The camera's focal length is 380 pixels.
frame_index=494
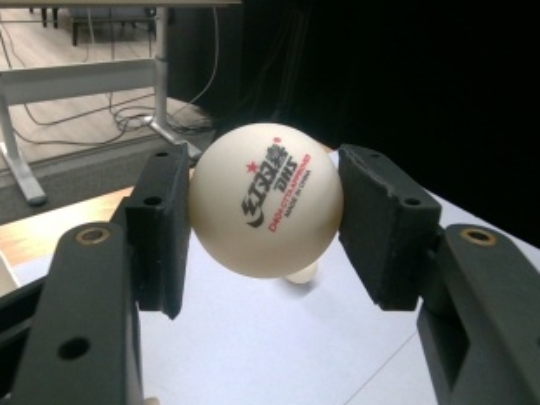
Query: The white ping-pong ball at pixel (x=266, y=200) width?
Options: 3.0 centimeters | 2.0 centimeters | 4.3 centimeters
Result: 4.3 centimeters
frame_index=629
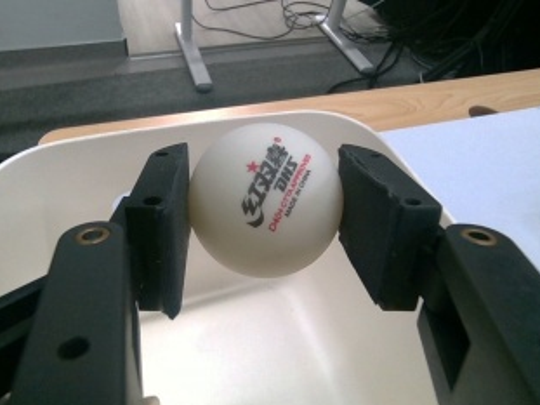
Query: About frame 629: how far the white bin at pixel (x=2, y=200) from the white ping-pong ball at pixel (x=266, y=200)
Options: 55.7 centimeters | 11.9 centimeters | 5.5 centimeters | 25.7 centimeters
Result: 11.9 centimeters
